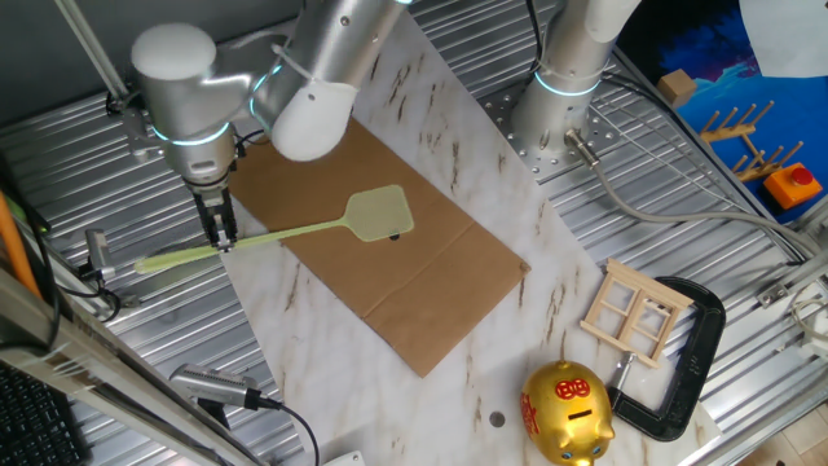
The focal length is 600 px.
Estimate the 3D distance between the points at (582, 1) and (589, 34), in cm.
6.5
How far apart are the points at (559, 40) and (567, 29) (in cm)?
2.8
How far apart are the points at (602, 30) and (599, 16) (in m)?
0.042
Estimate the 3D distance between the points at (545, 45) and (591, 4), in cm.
15.0
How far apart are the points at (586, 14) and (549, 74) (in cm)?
15.6
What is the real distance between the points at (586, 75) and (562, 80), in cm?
4.2
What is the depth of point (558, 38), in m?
0.993
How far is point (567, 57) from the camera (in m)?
1.006
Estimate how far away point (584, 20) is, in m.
0.927
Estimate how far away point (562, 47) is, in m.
0.997
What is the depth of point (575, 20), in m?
0.943
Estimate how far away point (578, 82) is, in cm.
104.9
